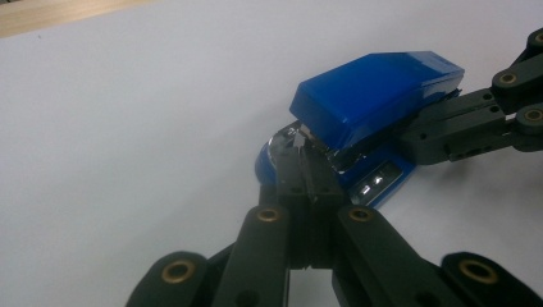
Query: whether the raised blue cover @ (384, 82) is farther from the viewer than pixel (343, 202)
Write 1 for yes and 0 for no.
Result: 1
Query: Note to self: check how much farther pixel (48, 53) is from the camera than pixel (19, 229). In centimetres, please.
Result: 6.7
Query: So which is further, pixel (243, 163) or pixel (324, 113)?
Result: pixel (243, 163)
Query: Camera-to-pixel (196, 228) range, in centimetres?
Result: 12.0
